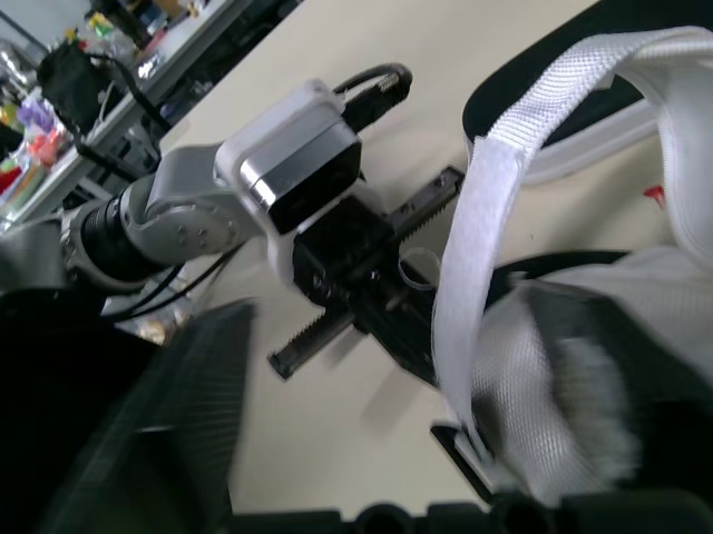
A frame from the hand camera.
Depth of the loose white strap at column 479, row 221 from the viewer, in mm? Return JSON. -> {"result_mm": 97}
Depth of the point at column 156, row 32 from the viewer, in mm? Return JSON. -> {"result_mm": 1390}
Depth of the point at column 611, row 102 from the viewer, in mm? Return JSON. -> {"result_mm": 196}
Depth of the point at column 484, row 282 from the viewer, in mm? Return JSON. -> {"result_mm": 96}
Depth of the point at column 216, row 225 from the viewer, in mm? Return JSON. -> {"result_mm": 250}
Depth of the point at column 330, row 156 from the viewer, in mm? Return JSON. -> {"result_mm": 149}
